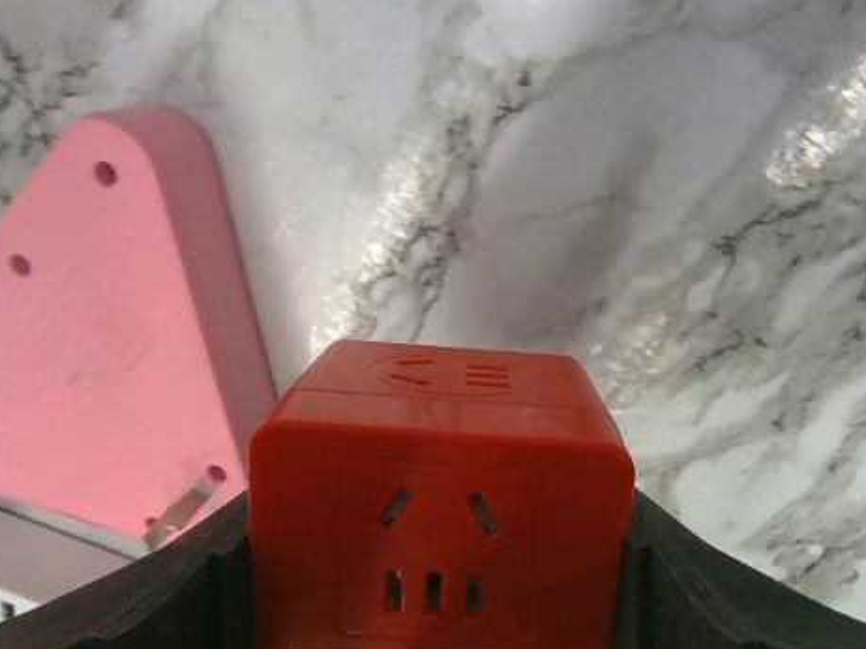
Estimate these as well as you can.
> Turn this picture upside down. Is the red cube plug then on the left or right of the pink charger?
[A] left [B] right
A
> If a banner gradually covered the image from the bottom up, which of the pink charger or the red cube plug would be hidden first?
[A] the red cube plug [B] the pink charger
A
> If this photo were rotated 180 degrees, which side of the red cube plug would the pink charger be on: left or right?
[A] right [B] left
A
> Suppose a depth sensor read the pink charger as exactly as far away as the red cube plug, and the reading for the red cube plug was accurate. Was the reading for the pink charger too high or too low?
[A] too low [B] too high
A
